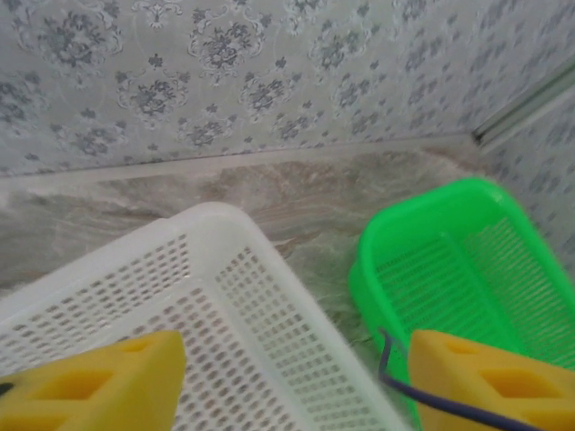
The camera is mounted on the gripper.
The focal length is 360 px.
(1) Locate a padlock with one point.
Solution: I can't spot any padlock.
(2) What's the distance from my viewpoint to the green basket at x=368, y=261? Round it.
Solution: about 35 cm
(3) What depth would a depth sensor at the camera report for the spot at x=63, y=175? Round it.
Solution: about 38 cm
